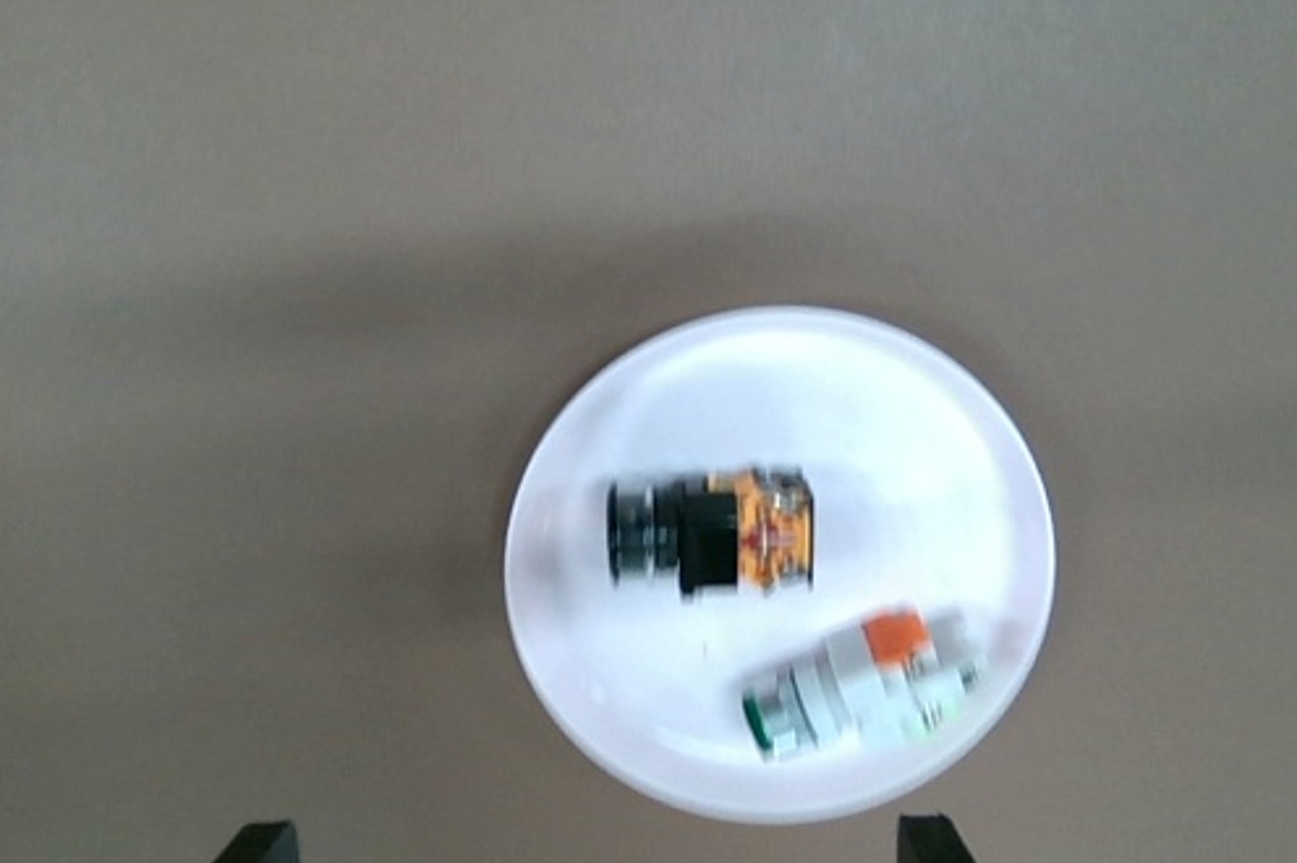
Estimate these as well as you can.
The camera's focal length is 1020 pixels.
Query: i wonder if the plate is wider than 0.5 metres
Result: no
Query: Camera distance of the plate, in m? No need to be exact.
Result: approx. 0.35 metres
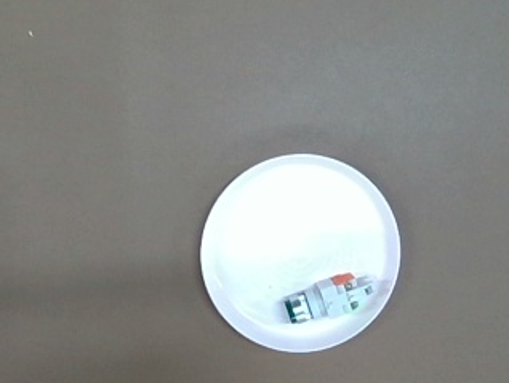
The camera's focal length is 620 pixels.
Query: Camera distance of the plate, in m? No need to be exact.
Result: approx. 0.58 metres
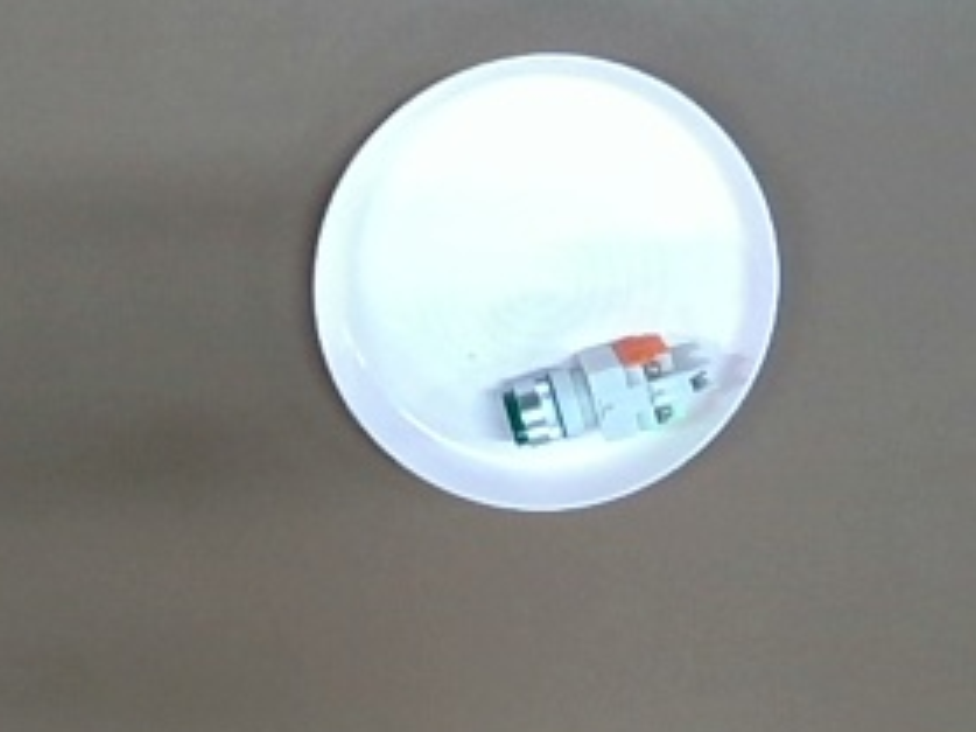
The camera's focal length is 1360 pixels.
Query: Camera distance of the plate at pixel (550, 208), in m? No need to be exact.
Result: approx. 0.55 metres
